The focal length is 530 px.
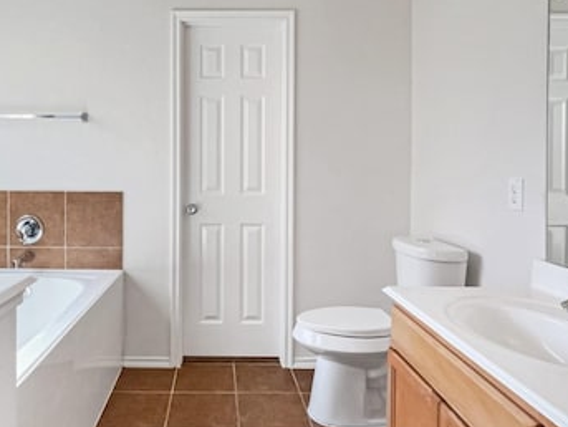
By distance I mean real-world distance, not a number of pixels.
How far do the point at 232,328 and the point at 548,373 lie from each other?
2274mm

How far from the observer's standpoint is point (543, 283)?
1858 millimetres

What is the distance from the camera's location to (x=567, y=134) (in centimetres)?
175

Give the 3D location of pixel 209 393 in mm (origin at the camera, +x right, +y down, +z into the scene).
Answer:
(-401, 940, 2739)

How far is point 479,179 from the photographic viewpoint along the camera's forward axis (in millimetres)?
2326

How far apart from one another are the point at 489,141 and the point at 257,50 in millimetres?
1463

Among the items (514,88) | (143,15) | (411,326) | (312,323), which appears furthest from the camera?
(143,15)

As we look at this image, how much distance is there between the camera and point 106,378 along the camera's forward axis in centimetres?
257

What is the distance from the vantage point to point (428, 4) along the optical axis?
2.87m

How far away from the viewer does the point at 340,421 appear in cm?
245

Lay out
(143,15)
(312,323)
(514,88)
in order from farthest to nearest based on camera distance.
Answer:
1. (143,15)
2. (312,323)
3. (514,88)

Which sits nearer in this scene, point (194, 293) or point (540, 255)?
point (540, 255)

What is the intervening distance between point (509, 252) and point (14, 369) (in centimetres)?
175

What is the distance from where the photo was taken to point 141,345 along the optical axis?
119 inches

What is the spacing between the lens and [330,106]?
307 cm

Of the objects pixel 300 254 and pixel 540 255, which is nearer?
pixel 540 255

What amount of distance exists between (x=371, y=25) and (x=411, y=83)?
404 millimetres

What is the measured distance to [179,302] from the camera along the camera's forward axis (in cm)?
303

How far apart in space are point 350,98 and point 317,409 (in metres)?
1.70

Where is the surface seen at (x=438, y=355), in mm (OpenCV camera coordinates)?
(396, 372, 1450)

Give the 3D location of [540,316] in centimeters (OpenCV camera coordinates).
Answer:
(70, 28, 156)

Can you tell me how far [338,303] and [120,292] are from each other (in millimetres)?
1264

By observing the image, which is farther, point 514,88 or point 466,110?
point 466,110
